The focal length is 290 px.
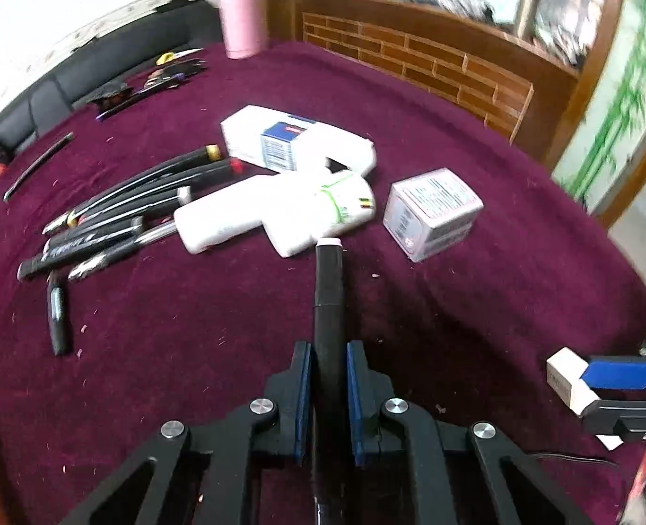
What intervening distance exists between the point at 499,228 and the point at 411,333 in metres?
0.11

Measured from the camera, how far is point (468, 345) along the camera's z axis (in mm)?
140

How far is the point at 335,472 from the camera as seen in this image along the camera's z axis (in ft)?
0.30

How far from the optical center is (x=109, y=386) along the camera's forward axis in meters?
0.12

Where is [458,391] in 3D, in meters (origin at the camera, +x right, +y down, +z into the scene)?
(0.070, 0.065, 0.127)

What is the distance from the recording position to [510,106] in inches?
23.08

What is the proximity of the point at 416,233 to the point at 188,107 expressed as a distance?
30.6 cm

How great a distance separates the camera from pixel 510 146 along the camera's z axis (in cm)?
25.0

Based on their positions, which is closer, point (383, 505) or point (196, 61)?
point (383, 505)

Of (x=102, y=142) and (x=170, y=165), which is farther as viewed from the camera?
(x=102, y=142)

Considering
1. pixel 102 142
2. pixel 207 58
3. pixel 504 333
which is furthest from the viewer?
pixel 207 58

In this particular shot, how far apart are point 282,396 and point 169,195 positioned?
16.7 cm

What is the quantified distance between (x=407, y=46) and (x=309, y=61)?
21.93 inches

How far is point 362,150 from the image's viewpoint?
18.1cm

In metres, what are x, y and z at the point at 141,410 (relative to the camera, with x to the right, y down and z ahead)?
(-0.097, 0.077, 0.118)

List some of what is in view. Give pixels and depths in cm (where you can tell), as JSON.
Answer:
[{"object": "maroon tablecloth", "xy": [182, 336], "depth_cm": 14.2}, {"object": "small pinkish box", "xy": [433, 213], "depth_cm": 14.7}, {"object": "pink flask", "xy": [241, 19]}, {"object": "long white box", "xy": [296, 142], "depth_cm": 18.0}]

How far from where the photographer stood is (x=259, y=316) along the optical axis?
15.0 cm

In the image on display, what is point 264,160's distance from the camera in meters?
0.21
